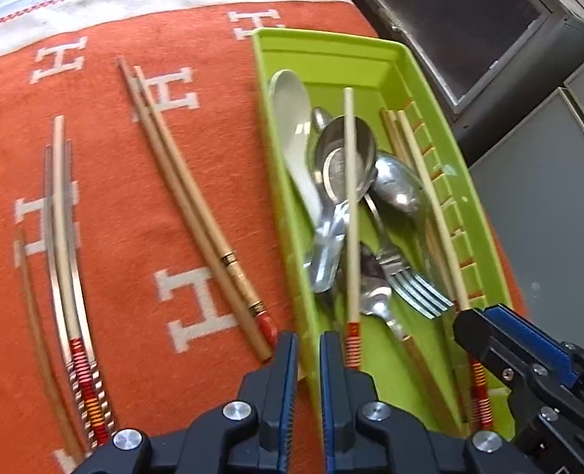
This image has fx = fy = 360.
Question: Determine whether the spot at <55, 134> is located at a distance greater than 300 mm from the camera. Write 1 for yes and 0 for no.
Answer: 0

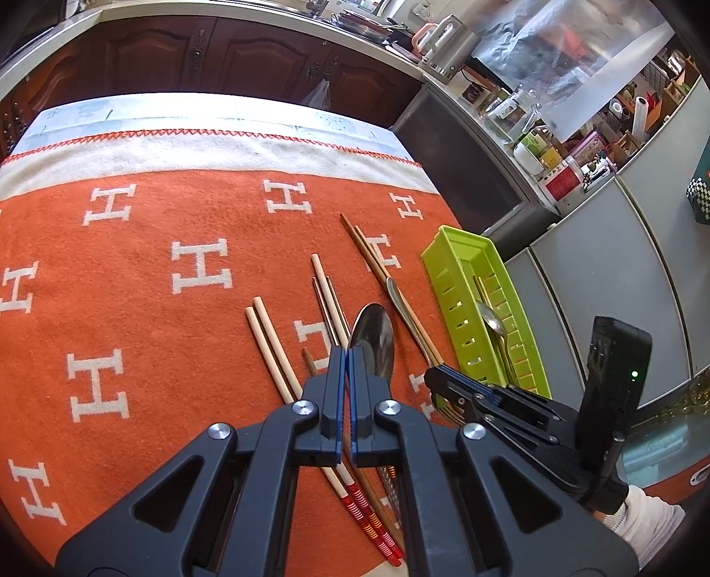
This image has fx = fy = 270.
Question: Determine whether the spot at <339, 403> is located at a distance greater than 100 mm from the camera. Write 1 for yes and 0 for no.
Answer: 0

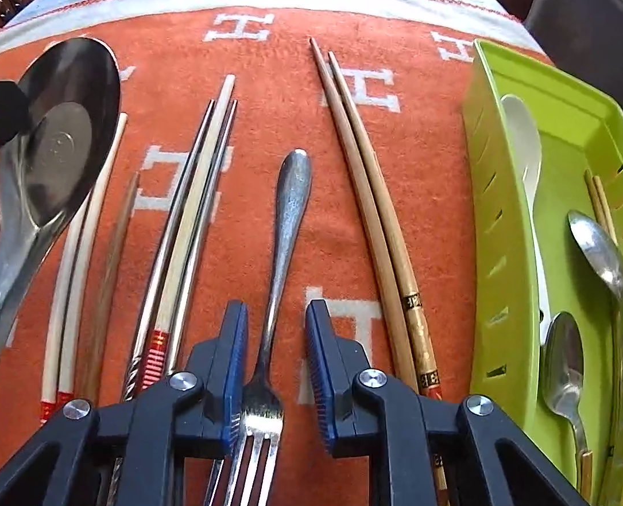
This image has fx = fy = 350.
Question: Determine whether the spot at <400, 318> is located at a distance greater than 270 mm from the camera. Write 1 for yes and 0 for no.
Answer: 0

